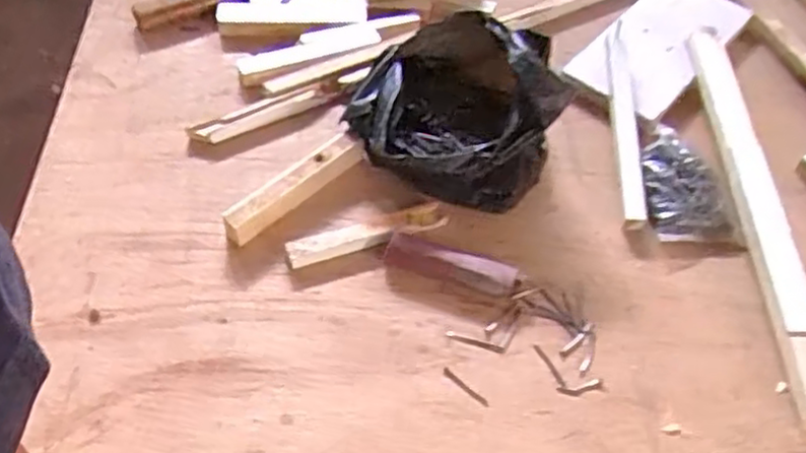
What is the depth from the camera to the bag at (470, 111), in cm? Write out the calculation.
Opposite edges: (356, 87), (545, 164)
Real size across the line of sight ≈ 17.8 cm
Size in the image = sqrt((545 - 356)^2 + (164 - 87)^2) = 204 px
Focal length ≈ 740 px
Depth = focal length * real size / size in the image = 740 * 17.8 / 204 = 64.6 cm
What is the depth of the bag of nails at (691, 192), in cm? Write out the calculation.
Opposite edges: (665, 124), (697, 242)
Real size across the line of sight ≈ 10.6 cm
Size in the image = sqrt((697 - 665)^2 + (242 - 124)^2) = 122 px
Depth = focal length * real size / size in the image = 740 * 10.6 / 122 = 64.3 cm
